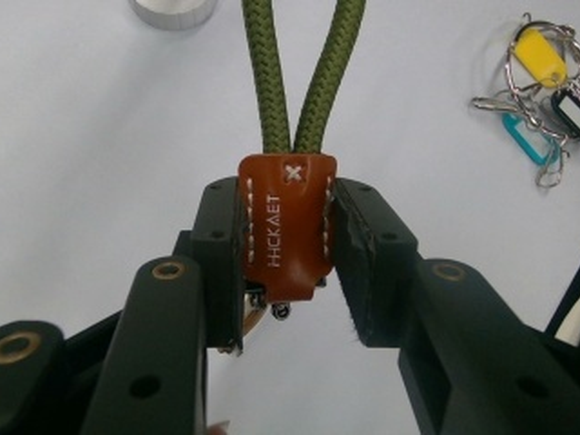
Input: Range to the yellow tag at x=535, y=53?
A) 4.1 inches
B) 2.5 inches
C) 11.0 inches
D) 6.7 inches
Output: C) 11.0 inches
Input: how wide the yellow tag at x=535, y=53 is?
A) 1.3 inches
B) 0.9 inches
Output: B) 0.9 inches
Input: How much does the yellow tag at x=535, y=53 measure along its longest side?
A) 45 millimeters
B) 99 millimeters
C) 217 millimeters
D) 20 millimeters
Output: A) 45 millimeters
